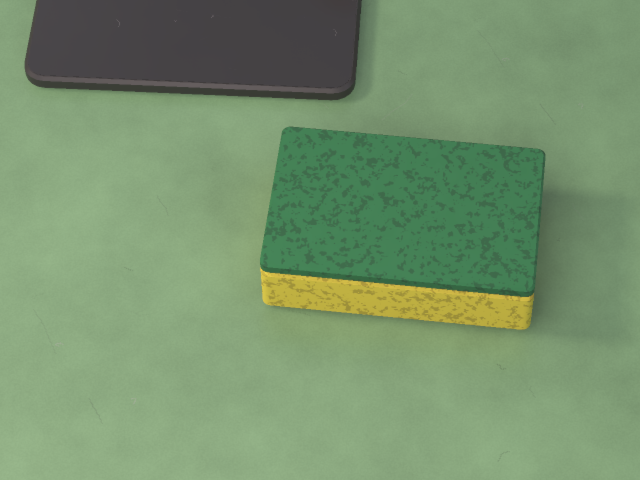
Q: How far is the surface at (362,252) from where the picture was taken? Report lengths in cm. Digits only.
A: 86.9
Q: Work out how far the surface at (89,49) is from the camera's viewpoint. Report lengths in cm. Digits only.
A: 96.5
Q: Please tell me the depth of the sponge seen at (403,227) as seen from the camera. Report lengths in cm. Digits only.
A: 87.6
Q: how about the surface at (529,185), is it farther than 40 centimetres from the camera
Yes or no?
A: yes
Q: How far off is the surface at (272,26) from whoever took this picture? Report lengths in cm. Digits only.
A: 97.1
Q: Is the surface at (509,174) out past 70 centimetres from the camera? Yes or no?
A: yes
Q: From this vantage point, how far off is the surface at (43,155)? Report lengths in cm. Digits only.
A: 94.1
